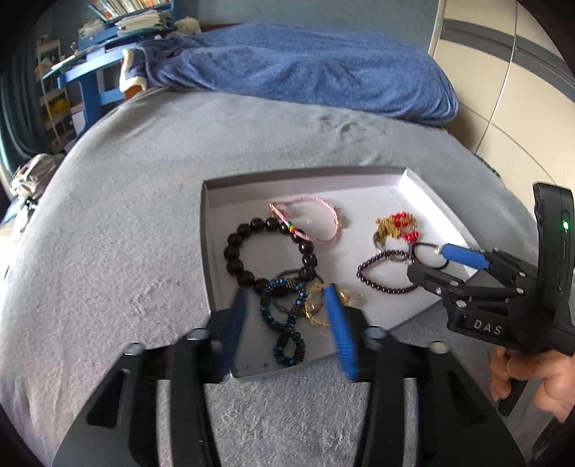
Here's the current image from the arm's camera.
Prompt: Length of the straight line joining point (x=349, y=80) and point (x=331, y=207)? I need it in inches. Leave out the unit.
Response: 27.1

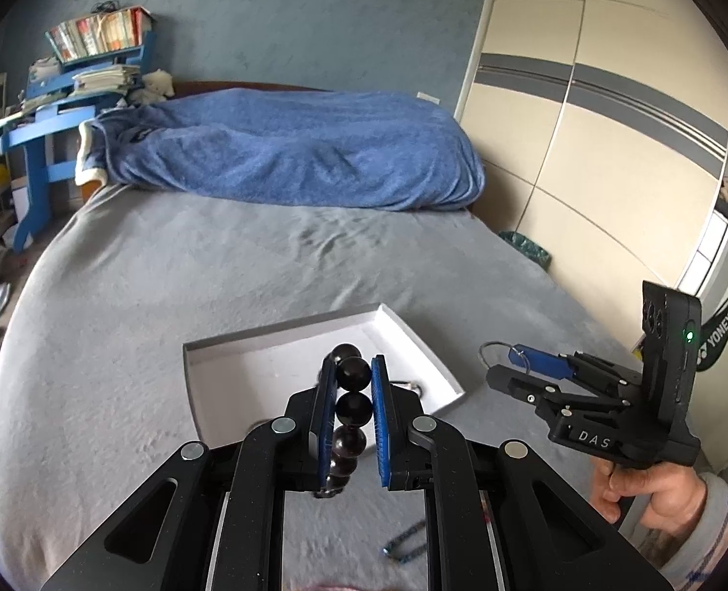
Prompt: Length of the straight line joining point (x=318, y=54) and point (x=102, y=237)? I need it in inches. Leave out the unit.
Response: 56.0

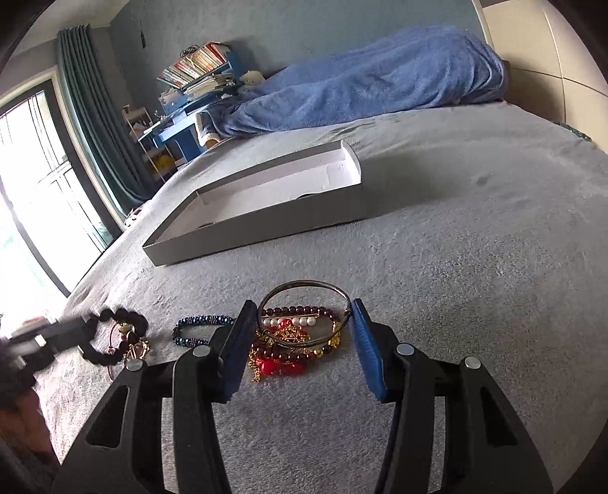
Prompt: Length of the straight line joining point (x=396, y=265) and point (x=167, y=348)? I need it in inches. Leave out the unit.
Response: 7.9

